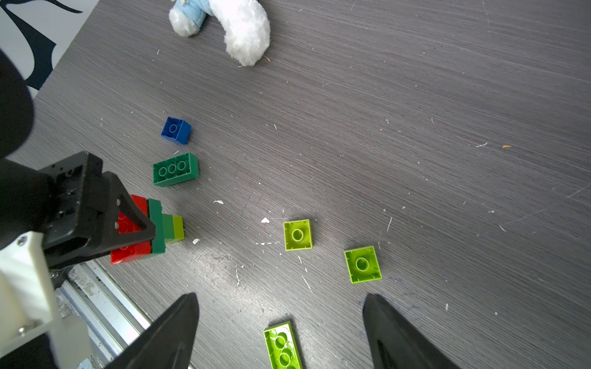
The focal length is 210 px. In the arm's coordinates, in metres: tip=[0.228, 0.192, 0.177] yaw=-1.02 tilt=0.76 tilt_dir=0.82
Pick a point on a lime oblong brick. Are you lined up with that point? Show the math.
Lime oblong brick: at (283, 345)
Where the gripper would land if lowered straight down: (320, 268)
Error right in the picture ≈ -0.044 m
Error up in the picture ≈ -0.077 m
Picture right, in the arm's axes = (cos(yaw), sin(yaw)) = (cos(-1.02), sin(-1.02)) = (0.523, -0.852)
Picture up, in the arm's axes = (-sin(yaw), cos(yaw)) = (0.852, 0.523)
Move = error right · picture right + error up · picture up = -0.044 · (0.523, -0.852) + (-0.077) · (0.852, 0.523) = (-0.089, -0.003) m
New position = tip + move = (0.228, 0.192) + (-0.089, -0.003) = (0.139, 0.189) m
Distance to move = √((-0.089)² + (-0.003)²) = 0.089 m
Lined up (within 0.02 m)? 0.089 ≥ 0.02, so no
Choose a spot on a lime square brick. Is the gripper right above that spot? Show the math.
Lime square brick: at (298, 235)
Where the gripper would land if lowered straight down: (320, 268)
Error right in the picture ≈ -0.023 m
Error up in the picture ≈ 0.037 m
Picture right, in the arm's axes = (cos(yaw), sin(yaw)) = (cos(-1.02), sin(-1.02)) = (0.523, -0.852)
Picture up, in the arm's axes = (-sin(yaw), cos(yaw)) = (0.852, 0.523)
Move = error right · picture right + error up · picture up = -0.023 · (0.523, -0.852) + 0.037 · (0.852, 0.523) = (0.019, 0.039) m
New position = tip + move = (0.228, 0.192) + (0.019, 0.039) = (0.247, 0.231) m
Distance to move = √(0.019² + 0.039²) = 0.043 m
Lined up (within 0.02 m)? 0.043 ≥ 0.02, so no
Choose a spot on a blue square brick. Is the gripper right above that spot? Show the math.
Blue square brick: at (176, 129)
Where the gripper would land if lowered straight down: (320, 268)
Error right in the picture ≈ -0.209 m
Error up in the picture ≈ 0.186 m
Picture right, in the arm's axes = (cos(yaw), sin(yaw)) = (cos(-1.02), sin(-1.02)) = (0.523, -0.852)
Picture up, in the arm's axes = (-sin(yaw), cos(yaw)) = (0.852, 0.523)
Move = error right · picture right + error up · picture up = -0.209 · (0.523, -0.852) + 0.186 · (0.852, 0.523) = (0.049, 0.275) m
New position = tip + move = (0.228, 0.192) + (0.049, 0.275) = (0.277, 0.467) m
Distance to move = √(0.049² + 0.275²) = 0.279 m
Lined up (within 0.02 m)? 0.279 ≥ 0.02, so no
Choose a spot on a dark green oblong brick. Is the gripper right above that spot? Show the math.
Dark green oblong brick: at (175, 168)
Where the gripper would land if lowered straight down: (320, 268)
Error right in the picture ≈ -0.202 m
Error up in the picture ≈ 0.126 m
Picture right, in the arm's axes = (cos(yaw), sin(yaw)) = (cos(-1.02), sin(-1.02)) = (0.523, -0.852)
Picture up, in the arm's axes = (-sin(yaw), cos(yaw)) = (0.852, 0.523)
Move = error right · picture right + error up · picture up = -0.202 · (0.523, -0.852) + 0.126 · (0.852, 0.523) = (0.002, 0.238) m
New position = tip + move = (0.228, 0.192) + (0.002, 0.238) = (0.230, 0.430) m
Distance to move = √(0.002² + 0.238²) = 0.238 m
Lined up (within 0.02 m)? 0.238 ≥ 0.02, so no
